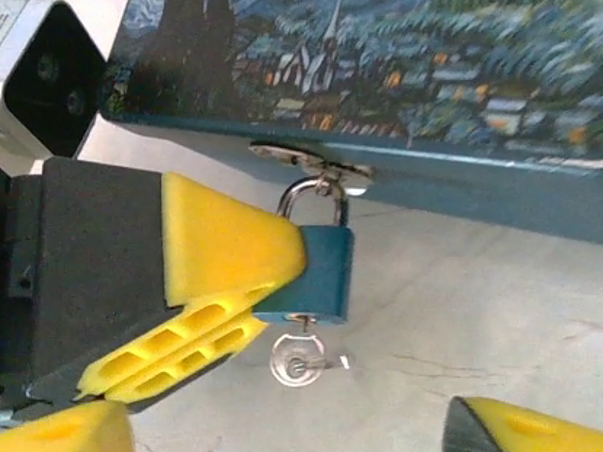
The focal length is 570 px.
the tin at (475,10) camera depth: 4.2 inches.
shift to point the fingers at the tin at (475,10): 1.4 inches right, then 2.3 inches up.
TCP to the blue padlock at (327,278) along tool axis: 2.1 inches.
